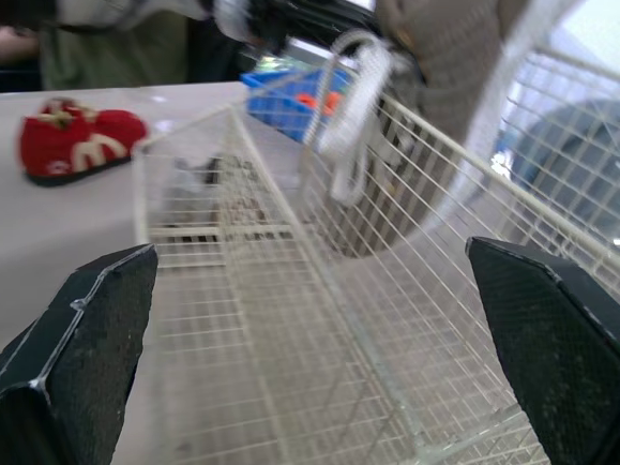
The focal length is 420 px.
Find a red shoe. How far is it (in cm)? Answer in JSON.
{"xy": [71, 140], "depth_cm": 41.7}
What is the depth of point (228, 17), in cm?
24.3
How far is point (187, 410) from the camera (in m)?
0.242
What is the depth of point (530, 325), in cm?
7.6
